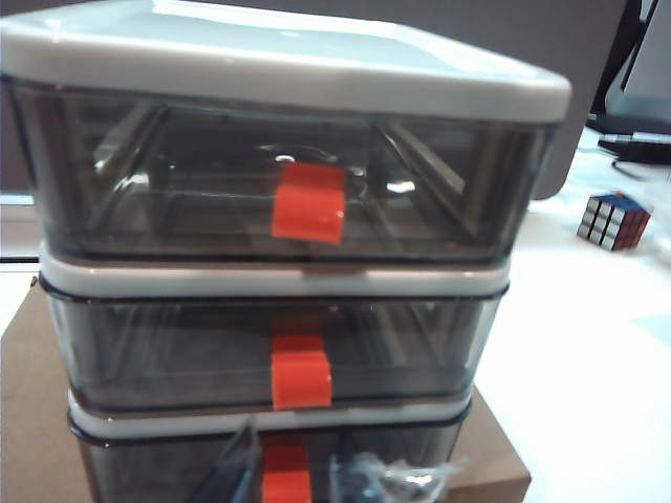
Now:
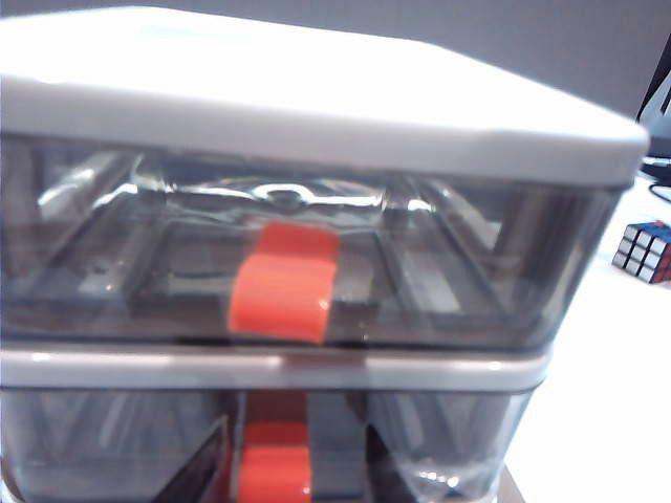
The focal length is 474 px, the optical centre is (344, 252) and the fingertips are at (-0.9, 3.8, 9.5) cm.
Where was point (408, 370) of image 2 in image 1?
[401, 278]
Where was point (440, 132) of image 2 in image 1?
[418, 81]
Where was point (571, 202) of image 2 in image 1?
[521, 138]
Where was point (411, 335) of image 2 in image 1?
[401, 252]
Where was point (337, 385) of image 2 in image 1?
[346, 291]
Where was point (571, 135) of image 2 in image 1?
[518, 83]
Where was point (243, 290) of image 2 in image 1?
[281, 204]
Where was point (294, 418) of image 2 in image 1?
[310, 332]
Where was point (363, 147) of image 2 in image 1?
[359, 94]
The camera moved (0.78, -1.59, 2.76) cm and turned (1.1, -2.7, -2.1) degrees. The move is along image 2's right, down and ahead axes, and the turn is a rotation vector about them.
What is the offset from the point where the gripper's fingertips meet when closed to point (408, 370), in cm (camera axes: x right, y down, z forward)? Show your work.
Same point in image 1: (401, 278)
Lens distortion: small
With the camera's turn undone = (401, 278) rotated by (-1.1, 2.7, 2.1) degrees = (423, 290)
Shift in y = 290 - 370 = -80 px
Pixels from centre = 290 - 252 = 38 px
Depth = (focal length · move down - pixels from centre · move ahead) / shift = (474 · (-1.59) - 38 · 2.76) / (-80) = (-753.66 - 104.88) / (-80) = -858.54 / (-80) = 10.7 cm
Right of the camera = (x - centre x) · depth / focal length = (408 - 344) · 10.7 / 474 = 1.4 cm
Down from the camera = (y - centre y) · depth / focal length = (370 - 252) · 10.7 / 474 = 2.7 cm
Offset = (right, down, depth) - fingertips = (1.4, 2.7, 10.7) - (-0.9, 3.8, 9.5) = (2.3, -1.1, 1.2) cm
Between the fingers? no
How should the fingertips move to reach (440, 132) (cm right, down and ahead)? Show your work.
Same point in image 1: (418, 81)
Lens distortion: small
With the camera's turn undone = (418, 81) rotated by (-1.1, 2.7, 2.1) degrees = (447, 93)
Shift in y = 93 - 132 = -39 px
Pixels from centre = 93 - 252 = -159 px
Depth = (focal length · move down - pixels from centre · move ahead) / shift = (474 · (-1.59) - (-159) · 2.76) / (-39) = (-753.66 - (-438.84)) / (-39) = -314.82 / (-39) = 8.1 cm
Right of the camera = (x - centre x) · depth / focal length = (440 - 344) · 8.1 / 474 = 1.6 cm
Down from the camera = (y - centre y) · depth / focal length = (132 - 252) · 8.1 / 474 = -2.1 cm
Offset = (right, down, depth) - fingertips = (1.6, -2.1, 8.1) - (-0.9, 3.8, 9.5) = (2.5, -5.9, -1.4) cm
Between the fingers? no
